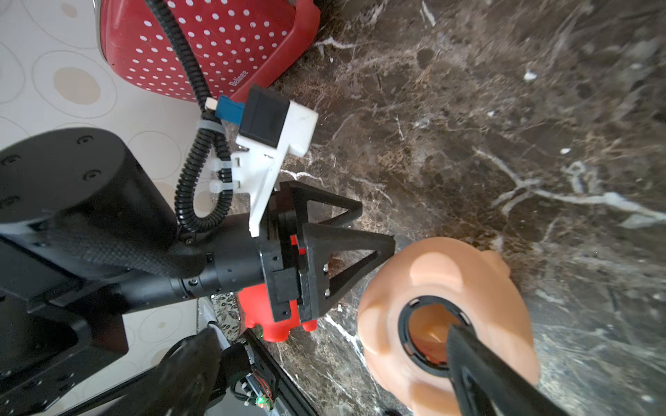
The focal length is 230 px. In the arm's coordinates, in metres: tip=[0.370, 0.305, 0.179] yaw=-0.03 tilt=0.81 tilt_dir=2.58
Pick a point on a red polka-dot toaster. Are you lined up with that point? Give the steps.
Red polka-dot toaster: pixel (248, 38)
Spot straight below the gripper: (405, 287)
Error right in the picture ≈ -0.210 m
Error up in the picture ≈ 0.218 m
Picture right, in the arm's axes = (cos(yaw), sin(yaw)) = (cos(-0.03), sin(-0.03)) = (1.000, -0.030)
Picture up, in the arm's axes = (-sin(yaw), cos(yaw)) = (0.030, 1.000)
Move = error right × picture right + error up × picture up = -0.210 × (1.000, -0.030) + 0.218 × (0.030, 1.000) = (-0.203, 0.224) m
Target = tip + move = (0.370, 0.305) + (-0.203, 0.224) = (0.167, 0.529) m
Length of the move = √((-0.203)² + 0.224²) = 0.302 m
Lined up (within 0.02 m)? 0.302 ≥ 0.02, so no
